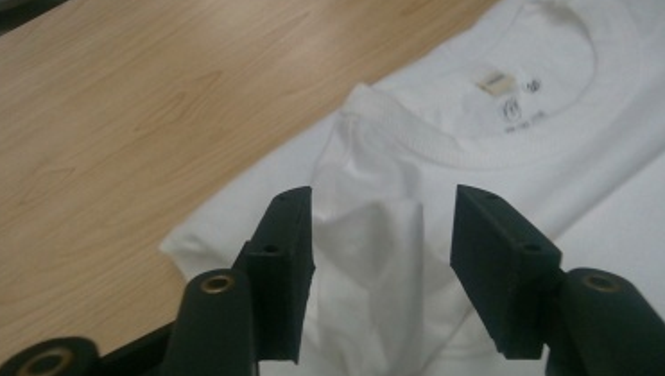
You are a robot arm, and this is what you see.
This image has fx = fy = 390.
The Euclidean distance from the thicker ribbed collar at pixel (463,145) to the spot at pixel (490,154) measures 1.3 centimetres.
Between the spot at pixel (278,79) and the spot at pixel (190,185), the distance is 8.1 centimetres.
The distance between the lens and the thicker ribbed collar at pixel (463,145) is 17.8 centimetres.
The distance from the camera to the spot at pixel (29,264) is 18.9 centimetres.
